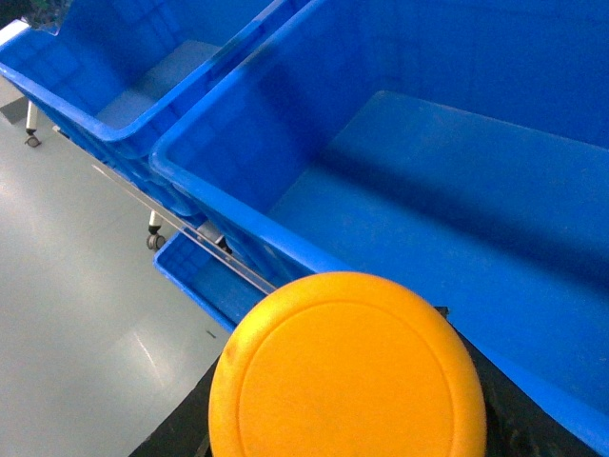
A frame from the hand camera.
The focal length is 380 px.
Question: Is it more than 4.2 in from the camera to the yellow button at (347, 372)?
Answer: nope

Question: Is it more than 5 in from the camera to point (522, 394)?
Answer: nope

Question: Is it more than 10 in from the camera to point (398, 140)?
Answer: yep

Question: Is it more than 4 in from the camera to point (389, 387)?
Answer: nope

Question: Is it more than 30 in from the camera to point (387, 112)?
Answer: nope

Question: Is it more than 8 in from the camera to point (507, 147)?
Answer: yep

